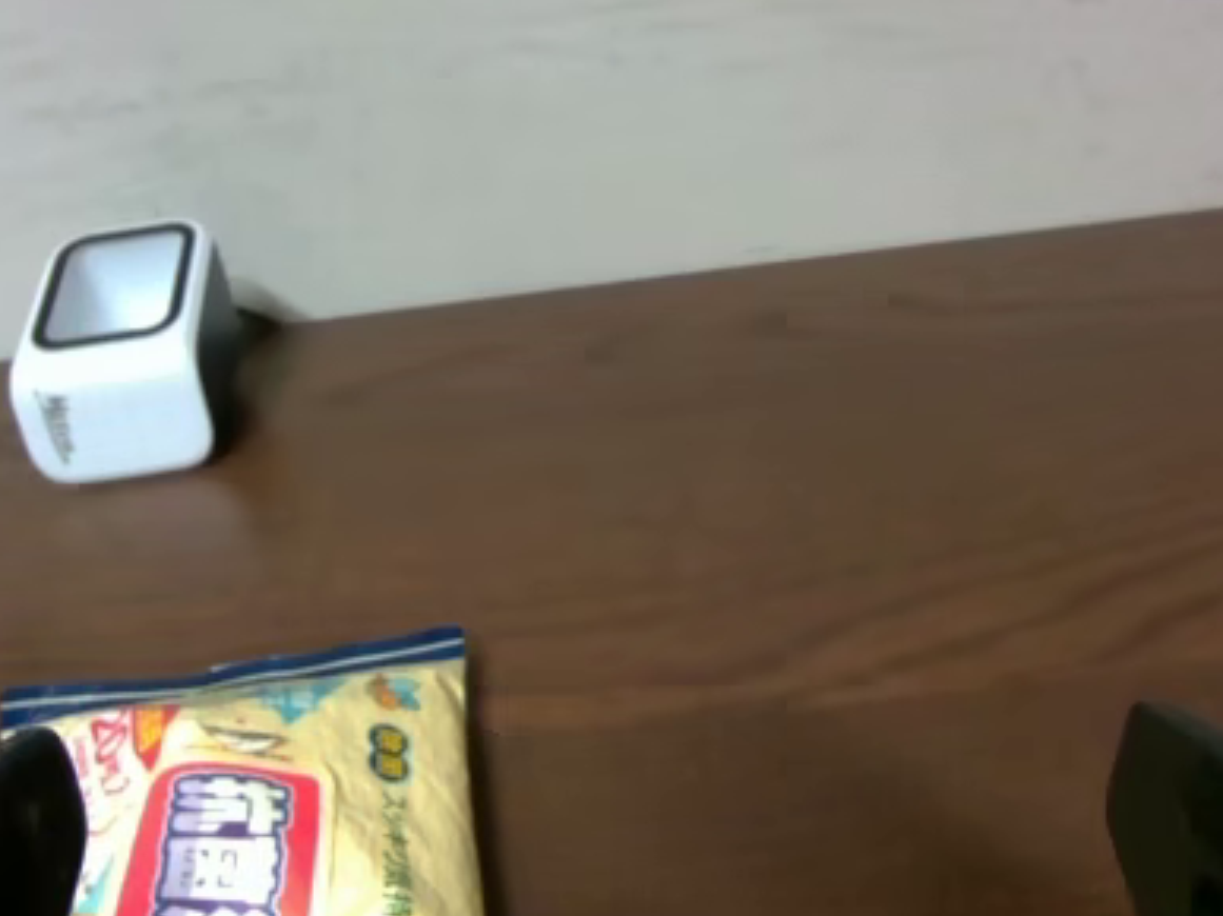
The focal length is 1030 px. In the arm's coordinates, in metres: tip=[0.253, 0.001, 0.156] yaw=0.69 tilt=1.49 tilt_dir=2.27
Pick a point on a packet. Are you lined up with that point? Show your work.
Packet: at (279, 873)
Spot straight below the gripper: below the image
Offset right in the image ≈ -0.085 m
Offset up in the image ≈ 0.089 m
Image right, in the arm's axes = (cos(yaw), sin(yaw)) = (cos(0.69), sin(0.69)) = (0.771, 0.637)
Image up, in the arm's axes = (-sin(yaw), cos(yaw)) = (-0.637, 0.771)
Move = offset right * image right + offset up * image up = -0.085 * (0.771, 0.637) + 0.089 * (-0.637, 0.771) = (-0.122, 0.014) m
Goal = tip + move = (0.253, 0.001) + (-0.122, 0.014) = (0.131, 0.015) m
Distance to move = sqrt((-0.122)^2 + 0.014^2) = 0.123 m
Lined up (within 0.02 m)? 0.123 >= 0.02, so no
